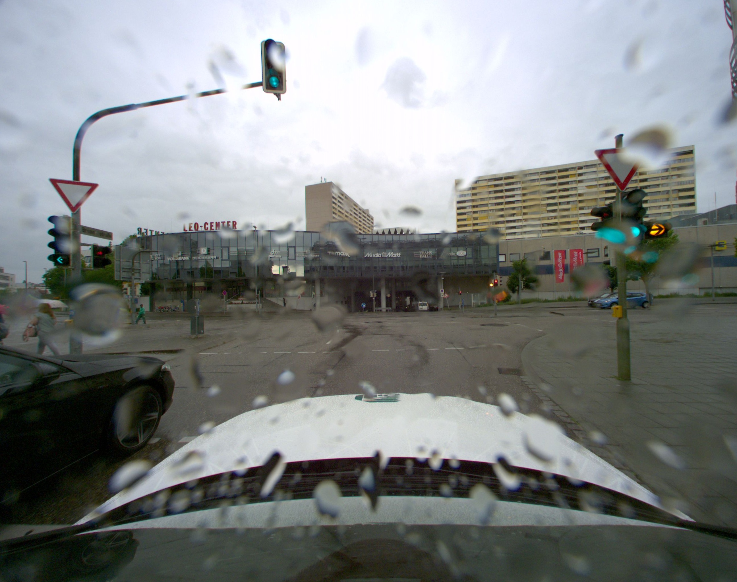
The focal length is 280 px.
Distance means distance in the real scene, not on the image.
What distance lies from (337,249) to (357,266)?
4339 mm

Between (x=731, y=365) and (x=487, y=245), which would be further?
(x=487, y=245)

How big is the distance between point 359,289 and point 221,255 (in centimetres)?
2726

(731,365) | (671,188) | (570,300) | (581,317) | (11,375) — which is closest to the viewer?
(11,375)

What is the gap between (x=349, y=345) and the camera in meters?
8.86

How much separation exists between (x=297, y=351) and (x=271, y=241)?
3673 cm

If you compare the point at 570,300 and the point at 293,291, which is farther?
the point at 293,291

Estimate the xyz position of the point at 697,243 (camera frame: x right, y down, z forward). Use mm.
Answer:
(49610, -6950, 42232)

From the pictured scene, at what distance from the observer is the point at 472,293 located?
47.9 meters

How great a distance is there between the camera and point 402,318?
1976 centimetres

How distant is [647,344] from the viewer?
24.2 ft

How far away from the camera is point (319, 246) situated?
4297cm

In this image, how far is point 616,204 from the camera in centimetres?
465

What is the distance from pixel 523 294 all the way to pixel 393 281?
943 inches

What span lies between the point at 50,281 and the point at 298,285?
65.8m

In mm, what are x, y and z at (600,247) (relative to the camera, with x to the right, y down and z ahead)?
(37844, -6974, 46114)

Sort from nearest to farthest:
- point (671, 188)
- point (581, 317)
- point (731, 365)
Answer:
point (671, 188) < point (731, 365) < point (581, 317)

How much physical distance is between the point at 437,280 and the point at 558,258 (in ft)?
60.9

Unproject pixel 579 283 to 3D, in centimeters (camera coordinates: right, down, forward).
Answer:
(3491, -100, 4687)

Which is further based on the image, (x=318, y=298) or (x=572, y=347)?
(x=318, y=298)

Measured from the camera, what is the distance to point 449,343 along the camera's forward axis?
28.3ft

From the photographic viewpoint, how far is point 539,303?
37.4 meters

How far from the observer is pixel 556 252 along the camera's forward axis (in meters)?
42.5
